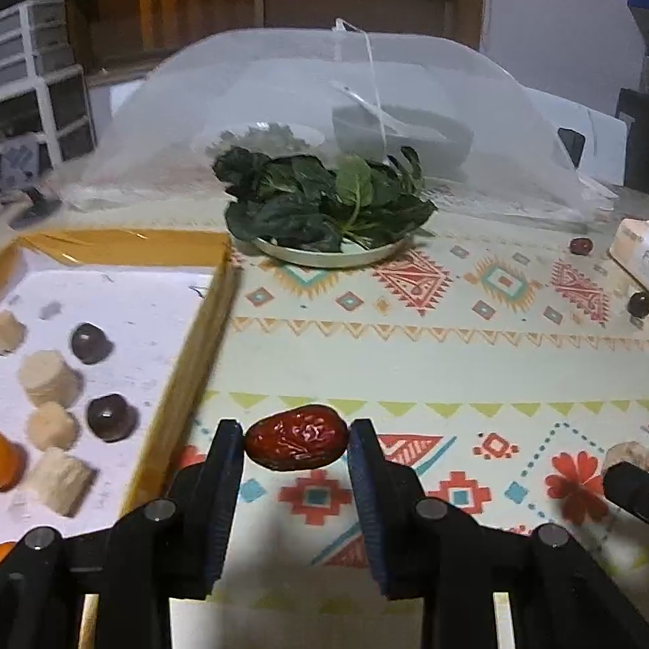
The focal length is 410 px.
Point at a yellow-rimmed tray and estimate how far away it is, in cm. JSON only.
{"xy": [194, 354], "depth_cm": 23.4}
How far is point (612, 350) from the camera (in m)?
0.274
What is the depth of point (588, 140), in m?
0.769
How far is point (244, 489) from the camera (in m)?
0.203
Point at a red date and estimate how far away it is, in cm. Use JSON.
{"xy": [296, 440], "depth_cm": 11.5}
